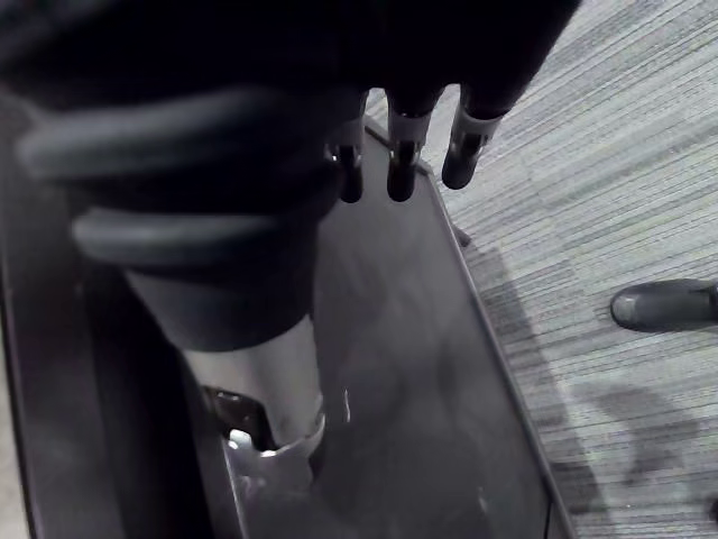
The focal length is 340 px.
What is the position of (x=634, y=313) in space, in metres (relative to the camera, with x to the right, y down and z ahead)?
(0.419, 0.047, 0.492)

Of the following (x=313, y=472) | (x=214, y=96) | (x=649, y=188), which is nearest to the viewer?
(x=214, y=96)

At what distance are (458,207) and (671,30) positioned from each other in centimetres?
41.3

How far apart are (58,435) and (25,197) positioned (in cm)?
5.4

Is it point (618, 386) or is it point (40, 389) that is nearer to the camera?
point (40, 389)

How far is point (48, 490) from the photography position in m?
0.051

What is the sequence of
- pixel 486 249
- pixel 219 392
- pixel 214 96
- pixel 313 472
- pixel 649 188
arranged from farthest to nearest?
pixel 486 249 > pixel 649 188 > pixel 313 472 > pixel 219 392 > pixel 214 96

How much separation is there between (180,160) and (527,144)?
712 mm

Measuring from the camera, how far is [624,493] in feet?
1.723

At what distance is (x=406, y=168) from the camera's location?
16.4 cm

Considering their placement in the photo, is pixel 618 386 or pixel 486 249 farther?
pixel 486 249

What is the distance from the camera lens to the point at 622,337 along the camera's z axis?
21.01 inches

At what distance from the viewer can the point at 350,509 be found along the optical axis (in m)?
0.157

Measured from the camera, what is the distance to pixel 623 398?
0.530 meters

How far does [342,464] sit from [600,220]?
60.0 cm

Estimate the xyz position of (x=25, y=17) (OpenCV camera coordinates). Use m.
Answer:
(-0.035, -0.029, 0.035)

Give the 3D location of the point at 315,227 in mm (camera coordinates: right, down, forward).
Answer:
(-6, -10, 62)

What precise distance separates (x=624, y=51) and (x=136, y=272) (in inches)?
30.72

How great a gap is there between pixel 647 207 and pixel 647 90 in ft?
0.608

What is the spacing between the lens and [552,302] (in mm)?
590

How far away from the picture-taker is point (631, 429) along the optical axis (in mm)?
524

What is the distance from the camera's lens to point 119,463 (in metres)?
0.063
